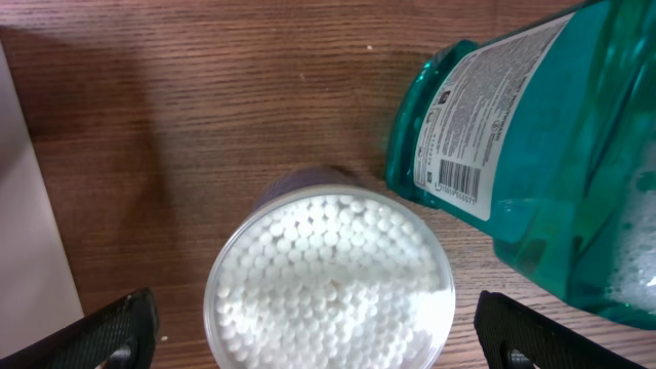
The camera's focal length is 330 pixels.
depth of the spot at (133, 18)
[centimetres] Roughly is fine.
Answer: 16
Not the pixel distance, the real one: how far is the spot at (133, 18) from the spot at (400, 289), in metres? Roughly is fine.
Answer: 0.17
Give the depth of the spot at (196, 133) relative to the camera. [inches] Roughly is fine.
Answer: 7
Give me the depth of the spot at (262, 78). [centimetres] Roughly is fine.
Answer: 17
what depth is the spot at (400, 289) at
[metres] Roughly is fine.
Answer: 0.11
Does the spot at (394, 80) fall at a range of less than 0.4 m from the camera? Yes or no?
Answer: Yes.
